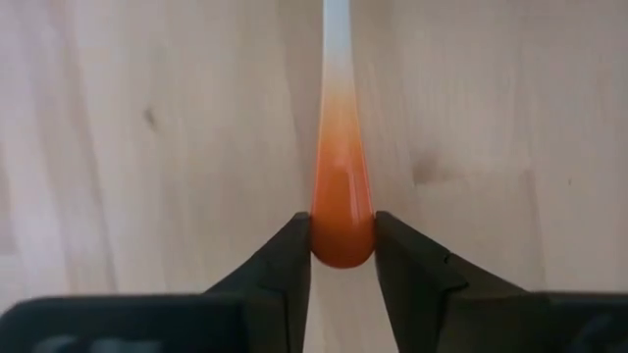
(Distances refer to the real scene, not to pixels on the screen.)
The distance of the spot at (84, 134) from the spot at (29, 279) is about 7 centimeters.
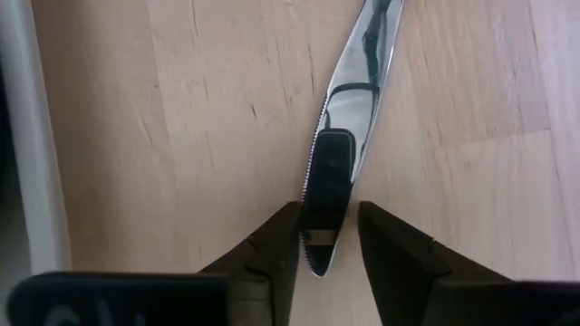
The distance of the spot at (169, 52) from the spot at (112, 173) is about 5 centimeters.
